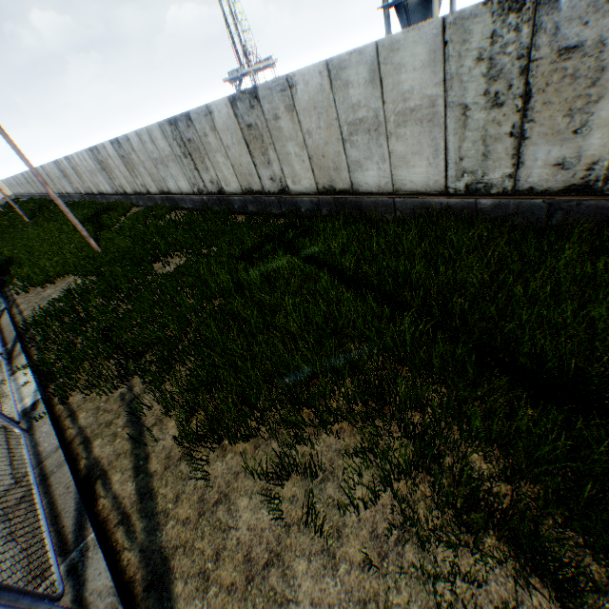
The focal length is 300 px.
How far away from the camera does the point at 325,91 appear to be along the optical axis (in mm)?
6848

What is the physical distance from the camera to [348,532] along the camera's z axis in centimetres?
324

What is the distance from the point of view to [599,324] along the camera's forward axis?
3.82 metres

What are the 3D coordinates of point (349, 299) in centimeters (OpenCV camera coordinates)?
(86, -10, 580)

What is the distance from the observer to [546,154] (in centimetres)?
511

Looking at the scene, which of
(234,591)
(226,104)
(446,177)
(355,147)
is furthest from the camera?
(226,104)

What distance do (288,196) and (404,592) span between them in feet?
30.8

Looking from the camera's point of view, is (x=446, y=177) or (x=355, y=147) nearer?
(x=446, y=177)

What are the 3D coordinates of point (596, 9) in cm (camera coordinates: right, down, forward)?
(374, -377, 390)

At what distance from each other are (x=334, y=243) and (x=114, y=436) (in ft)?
18.7

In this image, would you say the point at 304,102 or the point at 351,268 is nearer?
the point at 351,268

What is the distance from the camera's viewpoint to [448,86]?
5.36 m

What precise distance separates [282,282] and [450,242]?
3.50 m

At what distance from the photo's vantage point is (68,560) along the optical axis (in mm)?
3691

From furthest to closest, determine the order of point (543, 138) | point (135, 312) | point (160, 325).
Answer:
point (135, 312) → point (160, 325) → point (543, 138)

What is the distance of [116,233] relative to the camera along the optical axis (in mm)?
13898

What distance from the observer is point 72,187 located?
27.3m

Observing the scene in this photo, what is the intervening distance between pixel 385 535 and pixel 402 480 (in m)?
0.60

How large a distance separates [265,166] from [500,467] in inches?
372

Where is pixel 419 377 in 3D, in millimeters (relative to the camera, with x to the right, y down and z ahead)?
(1656, 1052, 4398)

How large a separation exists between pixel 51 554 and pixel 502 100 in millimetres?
9028

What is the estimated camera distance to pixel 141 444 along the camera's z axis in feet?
16.2
